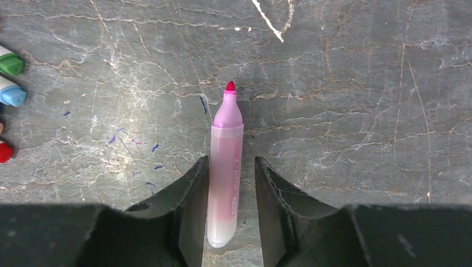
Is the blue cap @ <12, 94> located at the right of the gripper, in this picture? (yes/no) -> No
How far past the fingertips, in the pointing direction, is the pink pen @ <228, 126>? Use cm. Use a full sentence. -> The remaining forward travel before the fingers are even with the pink pen @ <228, 126> is 0.7 cm.
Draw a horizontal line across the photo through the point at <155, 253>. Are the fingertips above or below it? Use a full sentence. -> The fingertips appear above the point at <155, 253> in the photo.
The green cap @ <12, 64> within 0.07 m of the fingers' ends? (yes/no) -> No
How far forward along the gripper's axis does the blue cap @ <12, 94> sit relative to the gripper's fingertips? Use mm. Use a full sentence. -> Looking down the gripper's axis, the fingertips are behind the blue cap @ <12, 94> by 24 mm.
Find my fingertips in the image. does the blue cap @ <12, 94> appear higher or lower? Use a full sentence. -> In the image, the blue cap @ <12, 94> appears higher than the fingertips.
